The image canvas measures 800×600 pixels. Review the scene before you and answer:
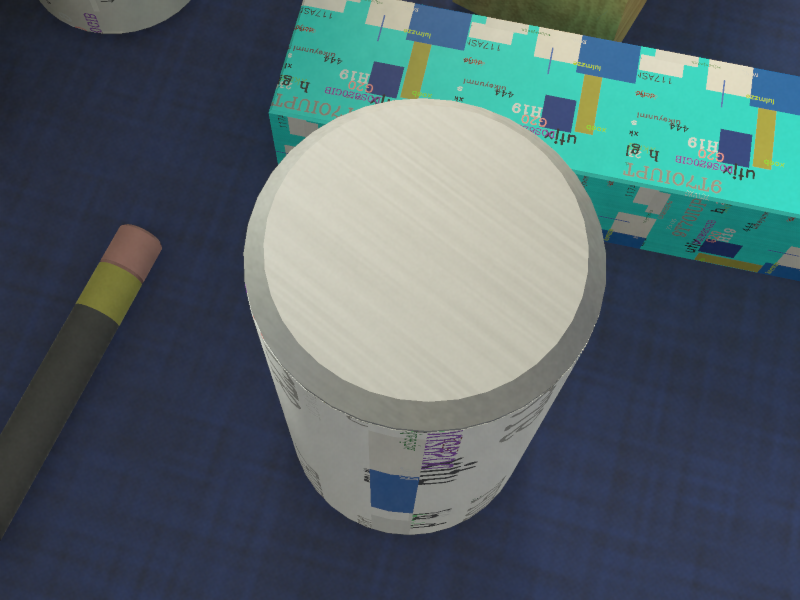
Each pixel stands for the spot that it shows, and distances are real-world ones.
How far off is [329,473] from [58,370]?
0.095 meters

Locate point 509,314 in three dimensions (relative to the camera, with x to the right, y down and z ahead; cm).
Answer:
(1.9, 0.3, 17.8)

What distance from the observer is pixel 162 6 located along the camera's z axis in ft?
1.090

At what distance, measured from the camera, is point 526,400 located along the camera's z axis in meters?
0.176

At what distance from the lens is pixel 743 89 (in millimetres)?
294

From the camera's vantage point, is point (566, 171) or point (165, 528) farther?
point (165, 528)

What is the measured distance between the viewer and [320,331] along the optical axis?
0.176m

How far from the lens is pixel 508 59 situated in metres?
0.296

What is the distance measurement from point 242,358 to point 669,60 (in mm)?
152

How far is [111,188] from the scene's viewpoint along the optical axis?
32.2 cm

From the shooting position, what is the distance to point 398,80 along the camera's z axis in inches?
11.54

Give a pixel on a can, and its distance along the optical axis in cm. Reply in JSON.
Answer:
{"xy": [420, 304], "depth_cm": 17.8}

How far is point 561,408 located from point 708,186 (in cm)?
7.5

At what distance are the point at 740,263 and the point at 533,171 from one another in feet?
0.482

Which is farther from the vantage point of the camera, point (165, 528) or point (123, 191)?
point (123, 191)

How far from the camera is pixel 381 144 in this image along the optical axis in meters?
0.190

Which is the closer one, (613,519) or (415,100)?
(415,100)

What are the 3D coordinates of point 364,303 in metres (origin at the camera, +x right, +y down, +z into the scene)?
(-0.006, 0.001, 0.178)
